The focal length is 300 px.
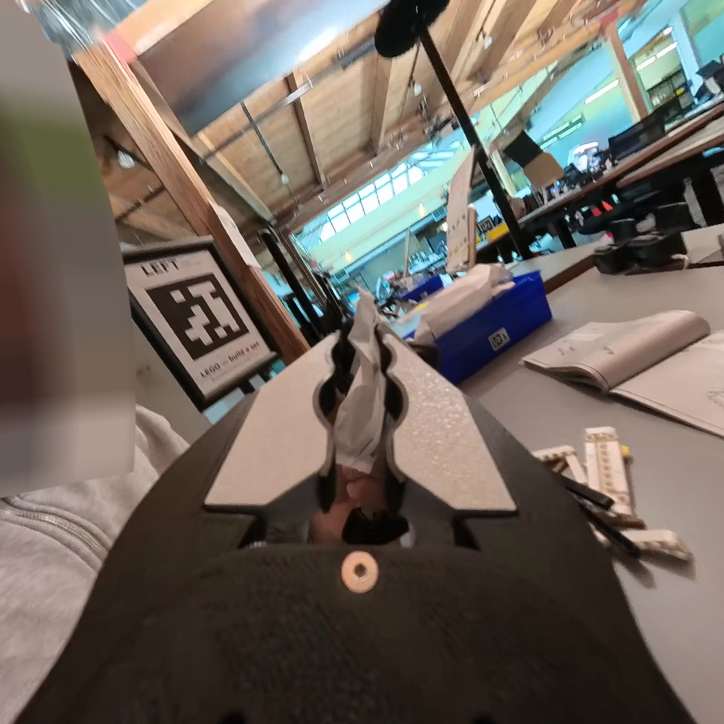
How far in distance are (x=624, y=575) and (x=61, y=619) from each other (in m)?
0.370

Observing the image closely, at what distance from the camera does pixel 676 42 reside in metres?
4.795

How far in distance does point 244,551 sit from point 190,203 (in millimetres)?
2240

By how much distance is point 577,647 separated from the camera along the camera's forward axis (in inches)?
1.67

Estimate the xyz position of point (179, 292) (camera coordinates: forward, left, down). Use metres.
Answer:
(0.589, 0.354, -0.136)

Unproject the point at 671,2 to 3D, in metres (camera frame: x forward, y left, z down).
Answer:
(4.656, -4.749, -5.512)

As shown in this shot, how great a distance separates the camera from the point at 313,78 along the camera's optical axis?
10.089 ft

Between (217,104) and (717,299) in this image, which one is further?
(217,104)

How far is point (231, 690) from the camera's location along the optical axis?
39mm

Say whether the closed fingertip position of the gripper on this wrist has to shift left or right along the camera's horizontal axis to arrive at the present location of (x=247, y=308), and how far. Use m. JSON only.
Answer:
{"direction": "left", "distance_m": 0.266}

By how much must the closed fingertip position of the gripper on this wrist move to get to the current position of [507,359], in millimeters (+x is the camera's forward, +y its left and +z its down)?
(413, -271, 11)

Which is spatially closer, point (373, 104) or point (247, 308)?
point (247, 308)

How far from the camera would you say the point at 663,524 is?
8.20 inches

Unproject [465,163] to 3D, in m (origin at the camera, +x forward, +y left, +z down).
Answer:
(1.244, -0.425, -0.813)

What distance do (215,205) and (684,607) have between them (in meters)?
2.298

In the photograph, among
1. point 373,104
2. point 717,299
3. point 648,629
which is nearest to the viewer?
point 648,629

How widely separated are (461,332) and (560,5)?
291.78 inches

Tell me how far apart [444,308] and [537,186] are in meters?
2.679

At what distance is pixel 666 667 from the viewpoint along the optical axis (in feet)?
0.505

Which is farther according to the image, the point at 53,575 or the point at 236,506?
the point at 53,575

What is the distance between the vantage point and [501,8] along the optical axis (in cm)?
424.5

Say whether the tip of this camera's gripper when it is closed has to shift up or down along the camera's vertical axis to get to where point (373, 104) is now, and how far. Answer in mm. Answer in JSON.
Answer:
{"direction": "up", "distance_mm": 4064}

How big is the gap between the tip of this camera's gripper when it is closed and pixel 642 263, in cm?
72.1

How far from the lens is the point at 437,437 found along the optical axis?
0.079 m

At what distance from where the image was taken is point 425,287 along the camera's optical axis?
6.605ft

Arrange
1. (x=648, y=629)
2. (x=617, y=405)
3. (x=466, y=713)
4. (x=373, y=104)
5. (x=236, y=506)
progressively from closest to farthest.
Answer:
1. (x=466, y=713)
2. (x=236, y=506)
3. (x=648, y=629)
4. (x=617, y=405)
5. (x=373, y=104)

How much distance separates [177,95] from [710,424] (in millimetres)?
2796
